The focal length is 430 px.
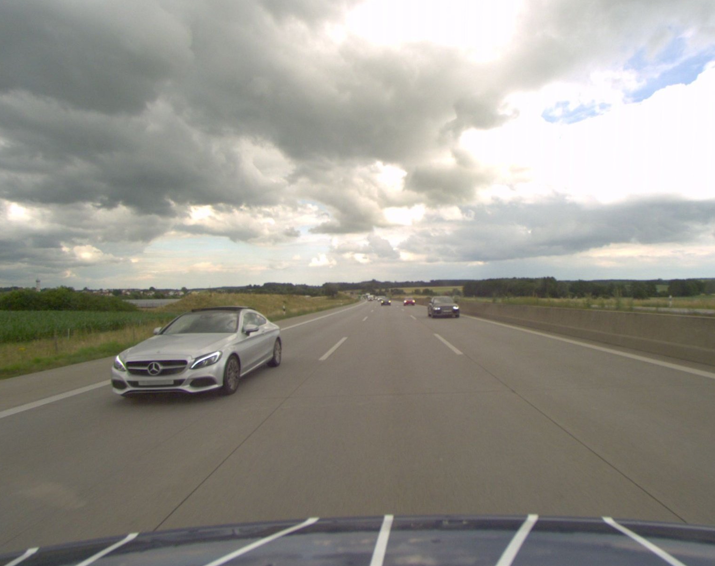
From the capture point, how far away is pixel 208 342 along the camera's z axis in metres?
7.73

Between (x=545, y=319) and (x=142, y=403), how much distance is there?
1465 cm

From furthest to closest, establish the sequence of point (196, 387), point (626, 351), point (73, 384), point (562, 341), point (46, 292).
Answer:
point (46, 292)
point (562, 341)
point (626, 351)
point (73, 384)
point (196, 387)

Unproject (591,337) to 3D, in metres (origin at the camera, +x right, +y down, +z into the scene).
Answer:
(7.26, 1.67, 12.56)

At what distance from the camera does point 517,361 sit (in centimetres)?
990

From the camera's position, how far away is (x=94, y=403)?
7.53 m

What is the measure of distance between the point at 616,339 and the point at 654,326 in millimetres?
1518

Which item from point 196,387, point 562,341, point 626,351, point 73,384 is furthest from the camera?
point 562,341

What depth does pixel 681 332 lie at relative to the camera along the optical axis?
8662mm

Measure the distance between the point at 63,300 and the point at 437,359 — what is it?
71.5 metres

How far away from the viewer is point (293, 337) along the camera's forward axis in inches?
731

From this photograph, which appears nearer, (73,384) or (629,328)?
(73,384)

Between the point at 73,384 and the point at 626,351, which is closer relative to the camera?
the point at 73,384

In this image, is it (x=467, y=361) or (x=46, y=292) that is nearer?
(x=467, y=361)

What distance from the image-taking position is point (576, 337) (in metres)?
13.6

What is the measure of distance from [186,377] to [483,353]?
25.6ft

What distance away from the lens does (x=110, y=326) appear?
124 feet

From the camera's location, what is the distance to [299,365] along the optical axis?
10.8m

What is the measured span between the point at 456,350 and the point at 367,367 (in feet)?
12.0

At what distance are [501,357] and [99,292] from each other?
76.8 metres

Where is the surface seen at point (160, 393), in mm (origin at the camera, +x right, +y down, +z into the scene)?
(-2909, 1660, 6564)

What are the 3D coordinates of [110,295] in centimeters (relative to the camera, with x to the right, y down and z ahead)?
(-3985, 216, 7294)

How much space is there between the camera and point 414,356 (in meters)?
11.5
